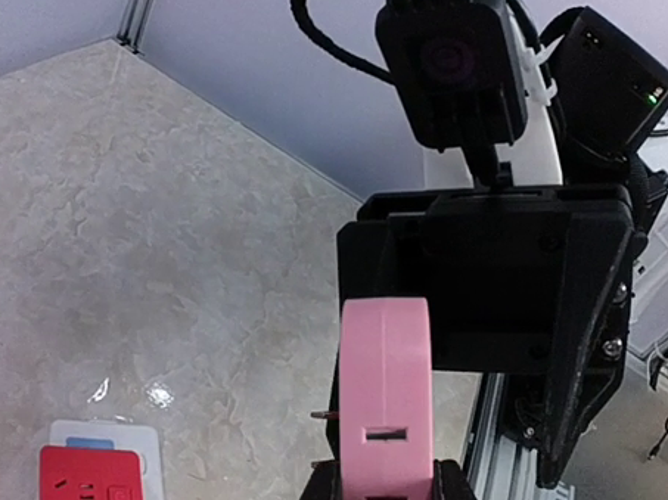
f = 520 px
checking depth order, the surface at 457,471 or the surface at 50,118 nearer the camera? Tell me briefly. It looks like the surface at 457,471 is nearer.
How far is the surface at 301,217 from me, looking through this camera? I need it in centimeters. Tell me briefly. Depth: 63.4 cm.
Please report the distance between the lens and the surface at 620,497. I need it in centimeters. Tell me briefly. Looks like 51.3 cm.
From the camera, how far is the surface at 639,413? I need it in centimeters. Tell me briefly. Depth: 64.3 cm.
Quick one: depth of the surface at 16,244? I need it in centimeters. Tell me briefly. Around 42.5 cm.
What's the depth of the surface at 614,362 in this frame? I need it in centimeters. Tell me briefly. Depth: 15.6 cm.
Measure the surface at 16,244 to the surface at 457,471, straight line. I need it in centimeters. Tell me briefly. Close to 46.7 cm.
